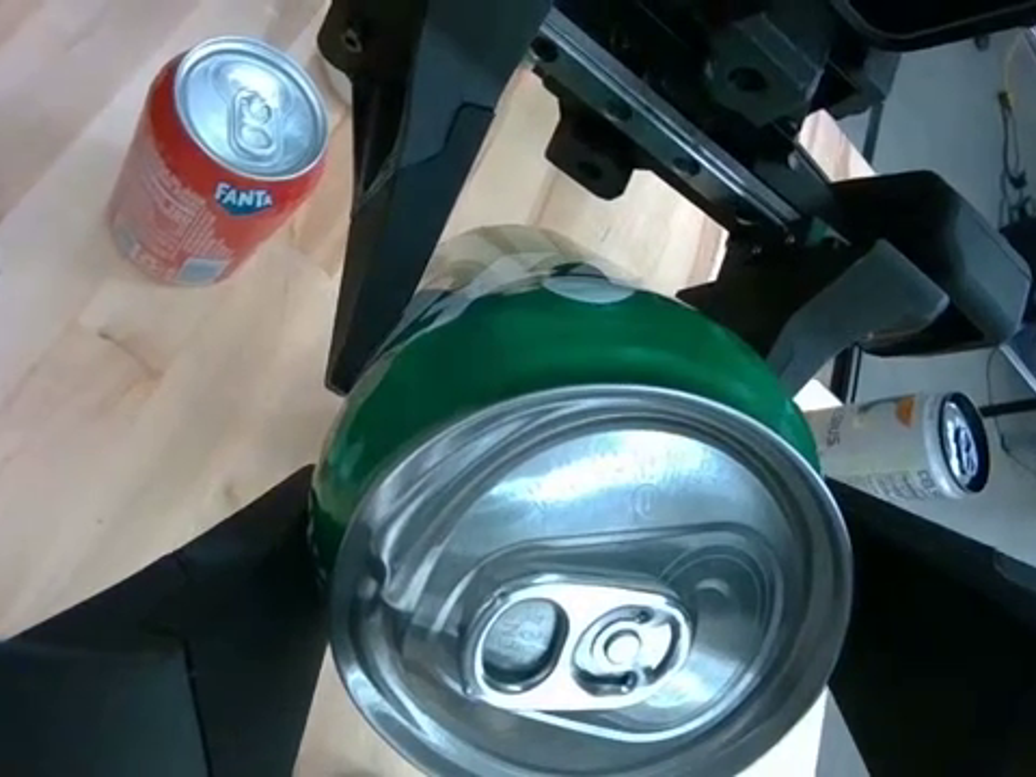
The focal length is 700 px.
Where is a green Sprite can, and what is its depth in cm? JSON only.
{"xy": [583, 540], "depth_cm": 7.0}
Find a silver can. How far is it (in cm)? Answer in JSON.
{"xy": [903, 443], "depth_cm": 33.8}
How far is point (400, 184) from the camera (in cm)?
11.2
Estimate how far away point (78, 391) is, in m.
0.31
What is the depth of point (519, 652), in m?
0.07
